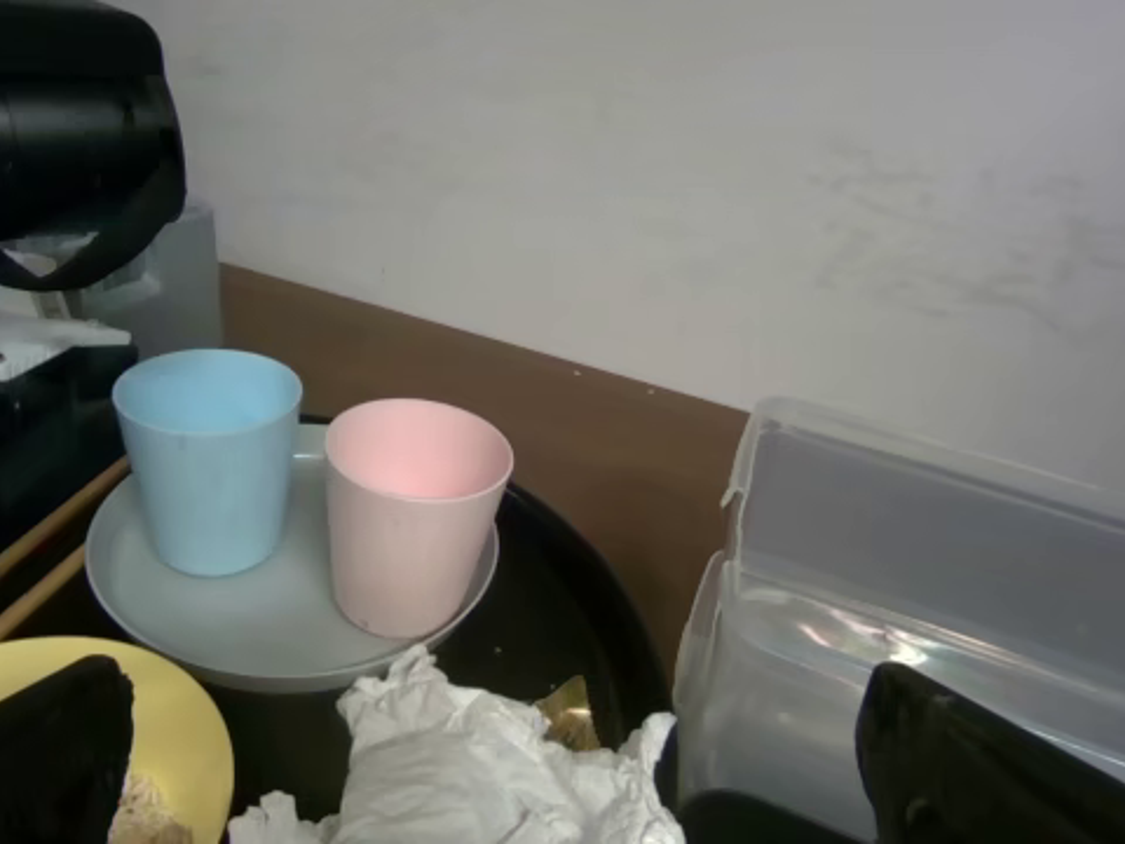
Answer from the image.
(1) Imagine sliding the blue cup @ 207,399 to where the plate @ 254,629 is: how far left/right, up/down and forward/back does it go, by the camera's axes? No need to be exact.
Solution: 1 in to the right, then 4 in down, then 1 in back.
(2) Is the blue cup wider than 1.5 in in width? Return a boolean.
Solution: True
